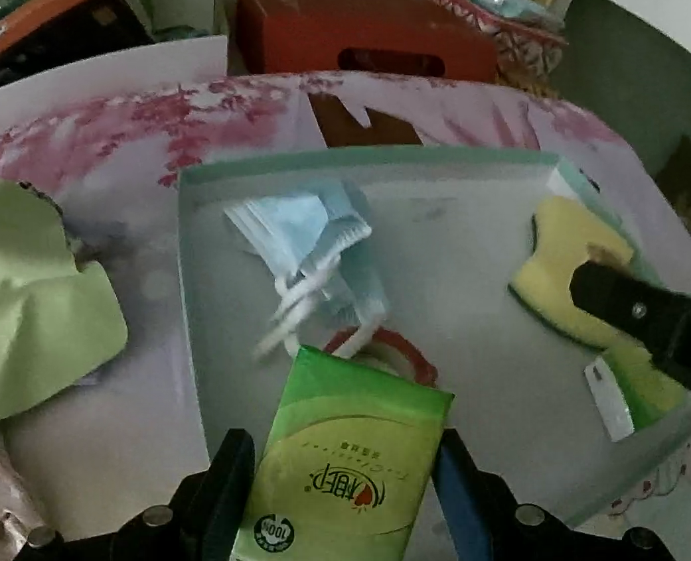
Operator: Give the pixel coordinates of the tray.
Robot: <208, 303>
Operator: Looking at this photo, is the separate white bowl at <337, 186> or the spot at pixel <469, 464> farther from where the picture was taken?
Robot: not found
